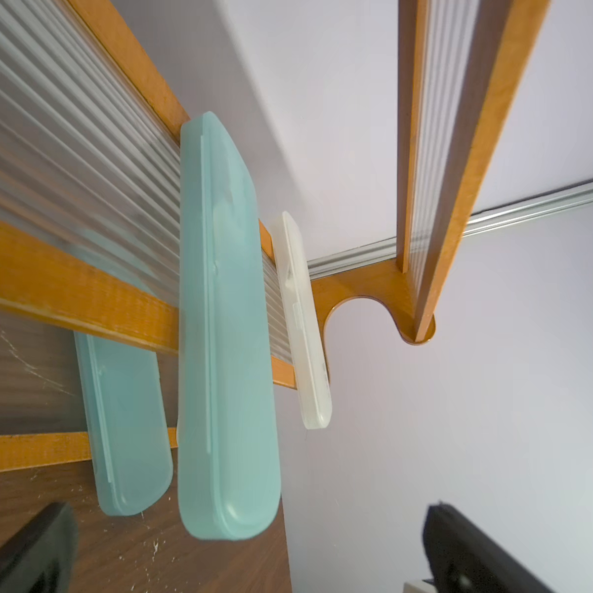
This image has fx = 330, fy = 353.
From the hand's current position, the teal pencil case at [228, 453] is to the left.
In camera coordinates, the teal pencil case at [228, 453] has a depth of 13.5 centimetres.
